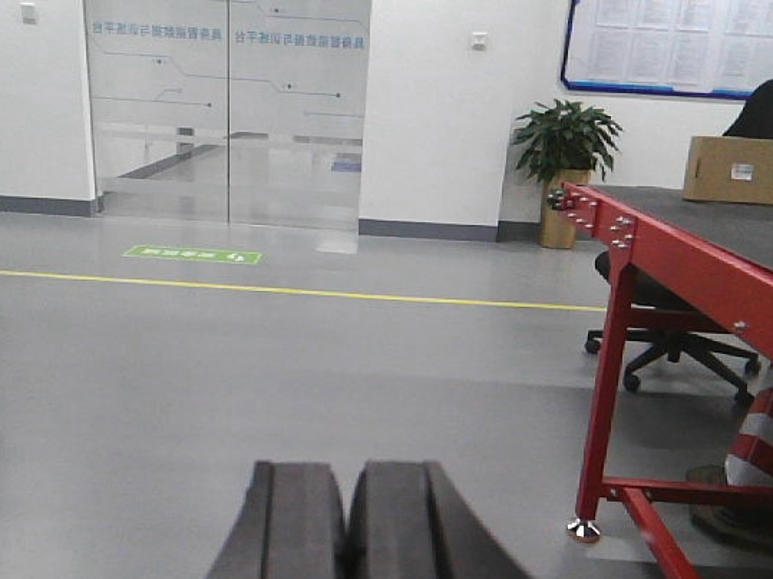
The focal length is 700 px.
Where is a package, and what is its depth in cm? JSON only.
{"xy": [730, 168], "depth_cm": 167.7}
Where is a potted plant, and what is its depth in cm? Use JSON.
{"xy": [568, 136], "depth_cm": 434.1}
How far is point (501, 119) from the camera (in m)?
4.558
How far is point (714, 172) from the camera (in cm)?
168.1
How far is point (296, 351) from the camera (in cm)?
268.4
